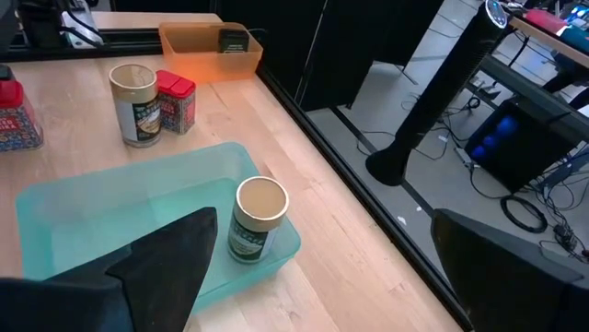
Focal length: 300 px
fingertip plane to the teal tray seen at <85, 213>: 22.3cm.
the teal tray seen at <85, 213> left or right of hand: Left.
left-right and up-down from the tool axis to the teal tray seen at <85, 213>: Left by 27.0cm and down by 12.4cm.
